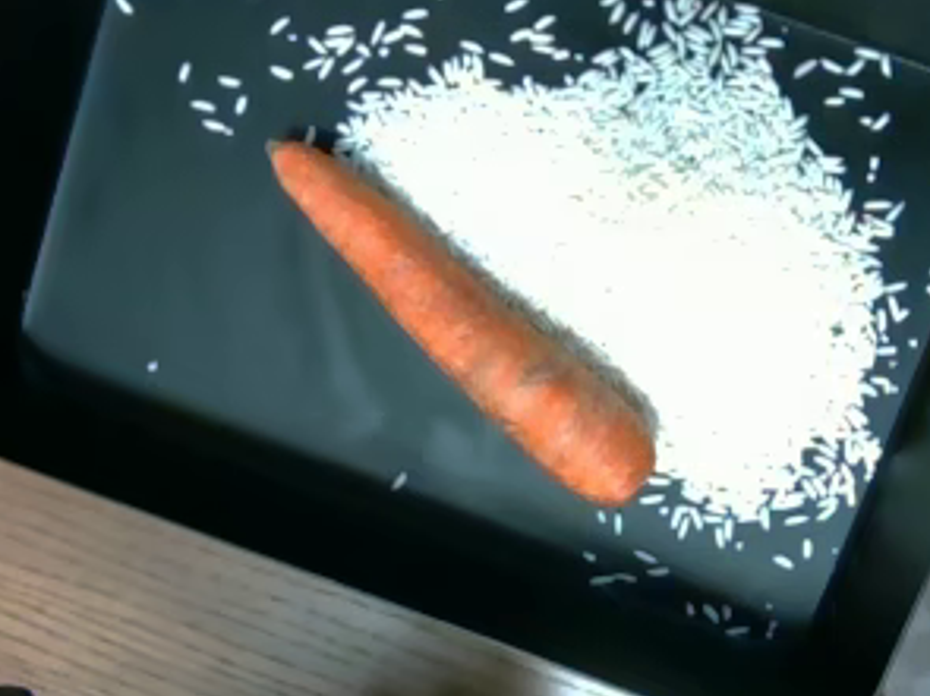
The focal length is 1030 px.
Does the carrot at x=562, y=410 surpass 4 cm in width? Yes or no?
no
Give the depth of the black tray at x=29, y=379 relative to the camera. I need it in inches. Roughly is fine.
The depth is 12 in.
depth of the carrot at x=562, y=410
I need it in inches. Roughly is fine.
It's 10 in away.
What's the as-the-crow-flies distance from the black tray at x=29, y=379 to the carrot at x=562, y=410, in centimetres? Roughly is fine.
Around 16 cm.
